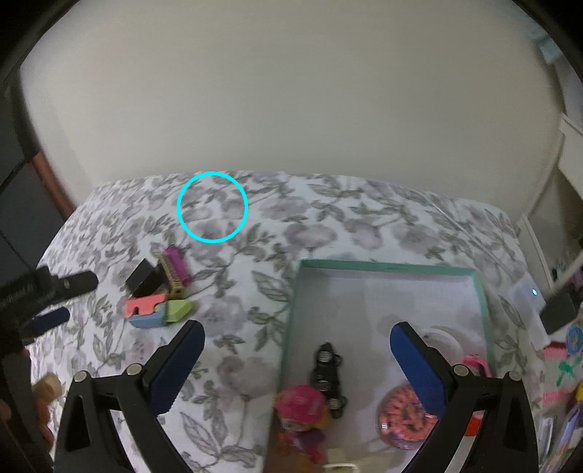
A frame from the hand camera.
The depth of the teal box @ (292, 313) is 233 millimetres.
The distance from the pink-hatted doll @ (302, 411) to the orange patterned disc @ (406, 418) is 99 millimetres.
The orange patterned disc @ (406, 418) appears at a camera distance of 140 millimetres.
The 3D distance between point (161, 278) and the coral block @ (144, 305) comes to 51 millimetres.
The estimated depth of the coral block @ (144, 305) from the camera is 243 millimetres.
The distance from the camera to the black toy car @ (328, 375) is 172 millimetres.
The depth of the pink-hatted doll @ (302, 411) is 131 millimetres.
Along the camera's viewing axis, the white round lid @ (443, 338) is 201 millimetres out.
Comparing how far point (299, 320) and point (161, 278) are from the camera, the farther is point (161, 278).
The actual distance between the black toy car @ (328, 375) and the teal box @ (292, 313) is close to 81 millimetres.
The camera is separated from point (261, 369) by 210 millimetres.
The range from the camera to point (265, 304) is 256 millimetres.
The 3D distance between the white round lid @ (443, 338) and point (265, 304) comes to 212 millimetres.
